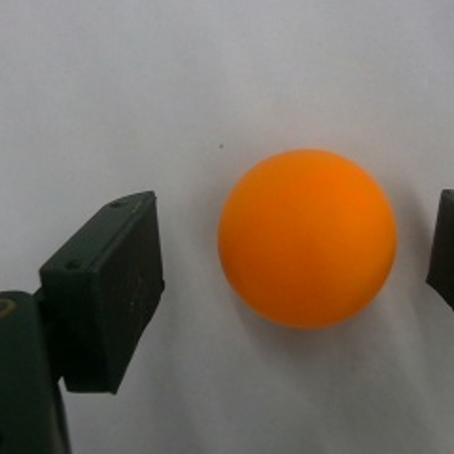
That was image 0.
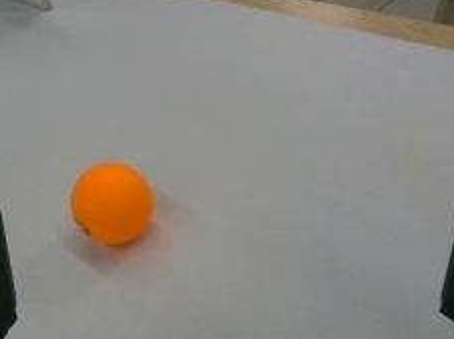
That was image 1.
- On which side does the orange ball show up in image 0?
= right
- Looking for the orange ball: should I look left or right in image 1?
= left
